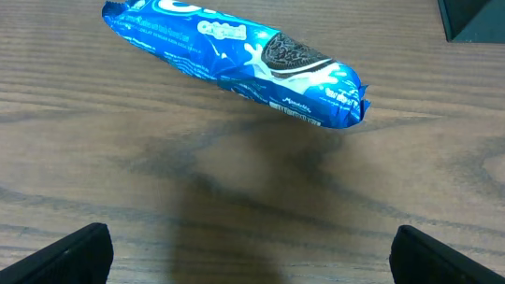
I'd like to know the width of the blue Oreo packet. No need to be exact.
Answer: 47 millimetres
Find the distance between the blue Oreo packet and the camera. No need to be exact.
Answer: 193 millimetres
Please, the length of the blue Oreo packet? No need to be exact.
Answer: 184 millimetres
